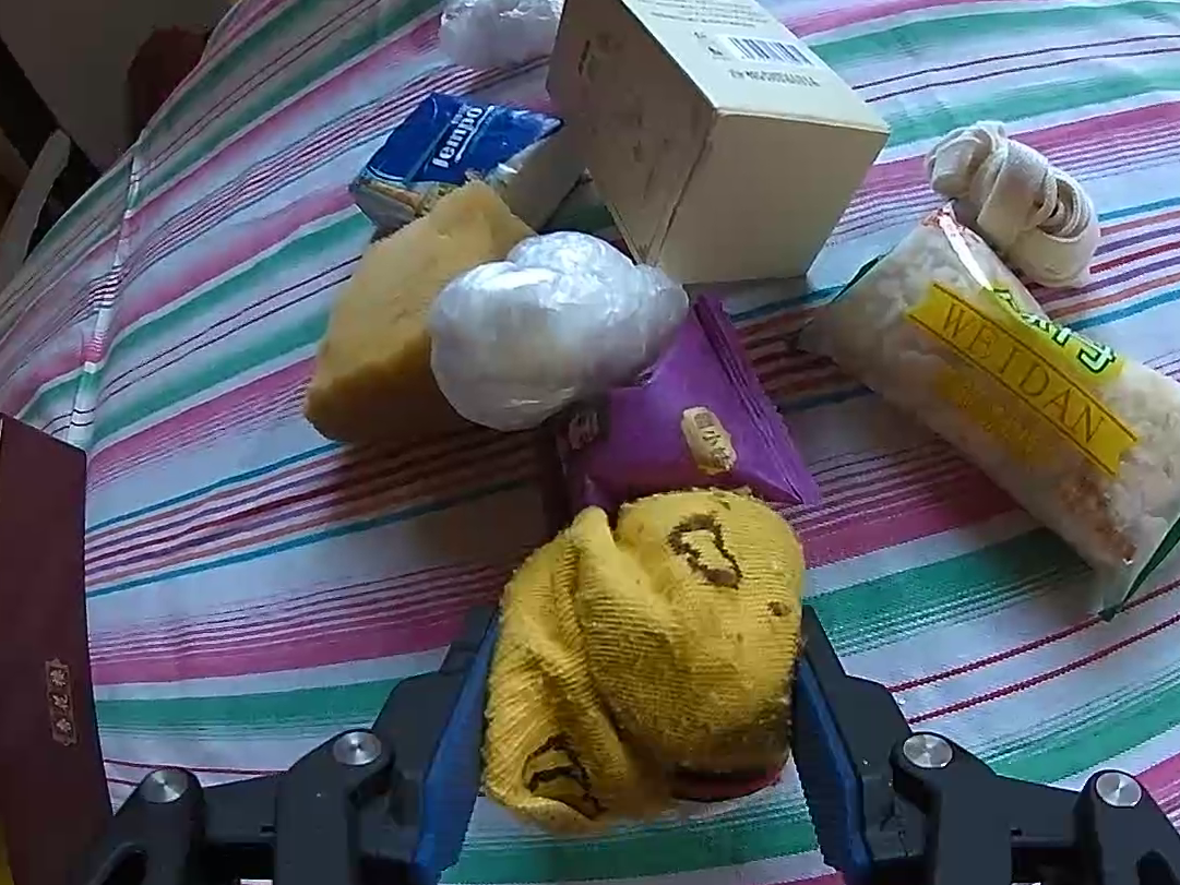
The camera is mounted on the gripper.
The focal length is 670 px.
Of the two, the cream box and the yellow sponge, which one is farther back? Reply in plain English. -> The farther one is the yellow sponge.
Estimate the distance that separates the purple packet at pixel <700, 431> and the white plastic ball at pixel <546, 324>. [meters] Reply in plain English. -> I get 0.039 m.
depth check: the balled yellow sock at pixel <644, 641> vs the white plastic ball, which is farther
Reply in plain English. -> That would be the white plastic ball.
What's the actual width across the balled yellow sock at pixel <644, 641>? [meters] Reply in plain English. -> Something like 0.048 m.
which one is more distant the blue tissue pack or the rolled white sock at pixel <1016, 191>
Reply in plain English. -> The blue tissue pack is the more distant one.
